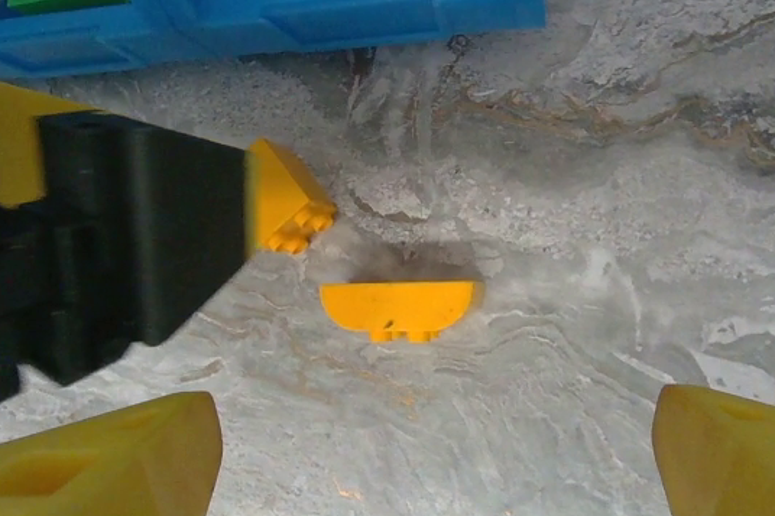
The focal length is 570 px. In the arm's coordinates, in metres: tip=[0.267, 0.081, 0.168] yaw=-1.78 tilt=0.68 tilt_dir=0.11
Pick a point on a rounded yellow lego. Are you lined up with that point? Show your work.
Rounded yellow lego: at (398, 304)
Where the gripper would land if lowered straight down: (523, 354)
Error right in the picture ≈ -0.045 m
Error up in the picture ≈ 0.021 m
Picture right, in the arm's axes = (cos(yaw), sin(yaw)) = (cos(-1.78), sin(-1.78)) = (-0.208, -0.978)
Picture up, in the arm's axes = (-sin(yaw), cos(yaw)) = (0.978, -0.208)
Move = error right × picture right + error up × picture up = -0.045 × (-0.208, -0.978) + 0.021 × (0.978, -0.208) = (0.030, 0.040) m
New position = tip + move = (0.267, 0.081) + (0.030, 0.040) = (0.297, 0.121) m
Distance to move = √(0.030² + 0.040²) = 0.050 m
Lined up (within 0.02 m)? 0.050 ≥ 0.02, so no
